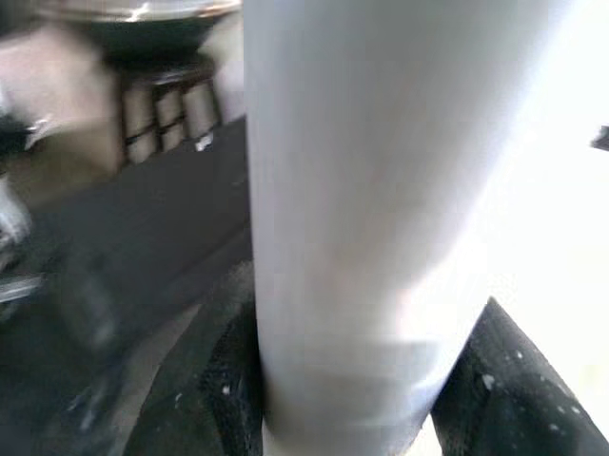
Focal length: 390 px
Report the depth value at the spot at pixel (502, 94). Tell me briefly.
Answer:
Seen from the camera, the spot at pixel (502, 94) lies at a depth of 1.9 in.
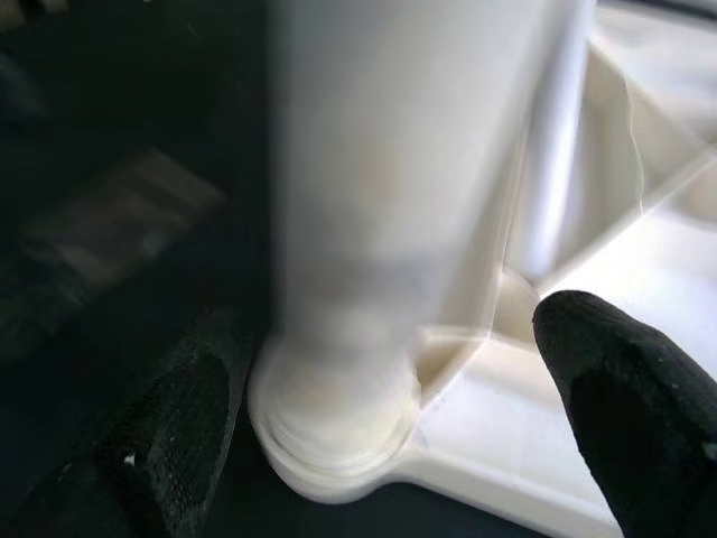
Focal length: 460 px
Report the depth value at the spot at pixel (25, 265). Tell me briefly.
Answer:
Seen from the camera, the spot at pixel (25, 265) lies at a depth of 10.2 in.
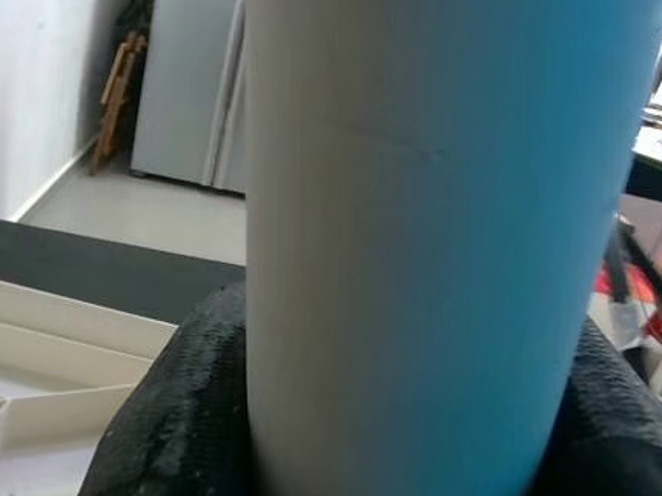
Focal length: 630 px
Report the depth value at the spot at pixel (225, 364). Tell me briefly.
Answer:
Seen from the camera, the spot at pixel (225, 364) lies at a depth of 2.7 in.
